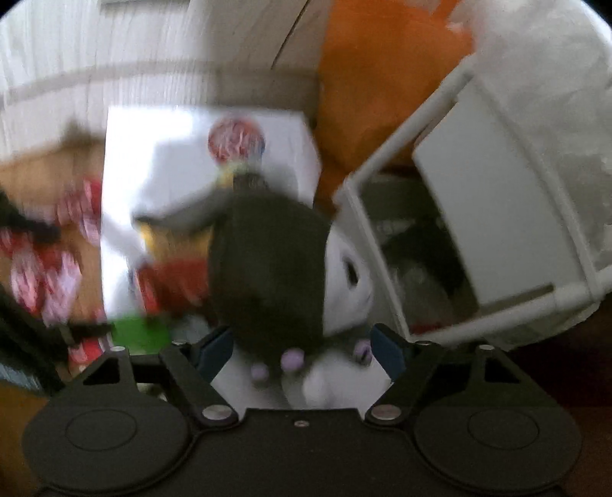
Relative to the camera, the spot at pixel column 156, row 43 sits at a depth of 23.0 cm.
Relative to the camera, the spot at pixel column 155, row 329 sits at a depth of 22.3 cm.
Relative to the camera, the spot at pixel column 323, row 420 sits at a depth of 5.5 cm.
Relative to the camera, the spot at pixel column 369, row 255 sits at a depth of 35.3 cm.
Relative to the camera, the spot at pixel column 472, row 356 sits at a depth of 7.8 cm.
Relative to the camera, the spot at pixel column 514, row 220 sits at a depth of 17.7 cm.
